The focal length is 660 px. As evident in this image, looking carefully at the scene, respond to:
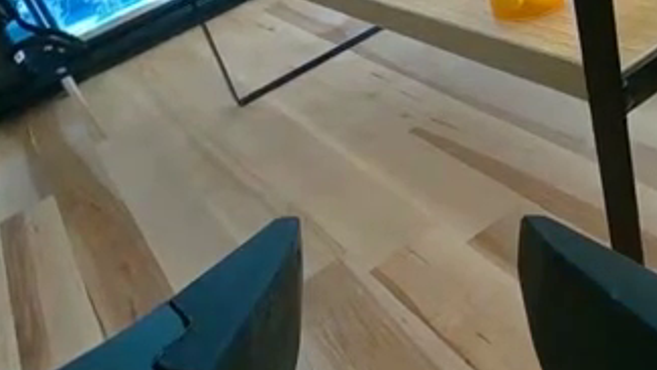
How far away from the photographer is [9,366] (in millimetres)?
372

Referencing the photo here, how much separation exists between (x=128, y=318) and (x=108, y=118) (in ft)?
0.932

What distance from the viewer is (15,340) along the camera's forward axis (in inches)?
15.33

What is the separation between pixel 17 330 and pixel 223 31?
1.301 ft

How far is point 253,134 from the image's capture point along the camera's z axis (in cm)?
49.7

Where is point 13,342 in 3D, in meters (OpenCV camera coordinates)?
(-0.179, 0.089, 0.388)

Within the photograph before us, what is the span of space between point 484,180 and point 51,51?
20.83 inches

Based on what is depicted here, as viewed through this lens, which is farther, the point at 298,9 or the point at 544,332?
the point at 298,9

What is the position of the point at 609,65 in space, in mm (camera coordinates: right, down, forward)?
(67, -28, 151)

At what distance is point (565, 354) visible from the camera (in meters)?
0.089

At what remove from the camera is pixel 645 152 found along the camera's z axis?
0.343 metres

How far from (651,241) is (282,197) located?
0.216 meters

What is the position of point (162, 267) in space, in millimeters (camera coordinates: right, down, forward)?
(-98, 48, 399)

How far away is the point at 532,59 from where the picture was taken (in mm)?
178

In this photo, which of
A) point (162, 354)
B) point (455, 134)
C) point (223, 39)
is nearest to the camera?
point (162, 354)

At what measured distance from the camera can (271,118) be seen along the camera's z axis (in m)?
0.508

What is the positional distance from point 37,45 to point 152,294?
43.6cm

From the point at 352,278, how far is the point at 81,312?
0.538ft

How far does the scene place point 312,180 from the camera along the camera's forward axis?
42.2cm

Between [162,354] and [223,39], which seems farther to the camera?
[223,39]

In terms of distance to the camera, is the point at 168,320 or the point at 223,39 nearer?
the point at 168,320

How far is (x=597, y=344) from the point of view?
7.9 cm

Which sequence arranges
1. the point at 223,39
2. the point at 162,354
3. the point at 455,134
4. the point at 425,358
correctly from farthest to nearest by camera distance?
1. the point at 223,39
2. the point at 455,134
3. the point at 425,358
4. the point at 162,354
